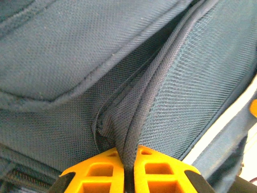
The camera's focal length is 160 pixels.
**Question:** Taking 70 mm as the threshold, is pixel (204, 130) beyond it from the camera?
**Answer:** yes

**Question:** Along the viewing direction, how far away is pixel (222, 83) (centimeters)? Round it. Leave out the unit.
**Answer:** 14

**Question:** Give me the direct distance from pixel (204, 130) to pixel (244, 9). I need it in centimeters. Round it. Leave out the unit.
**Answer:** 10

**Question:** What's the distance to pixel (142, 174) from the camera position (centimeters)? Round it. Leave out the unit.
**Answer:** 6

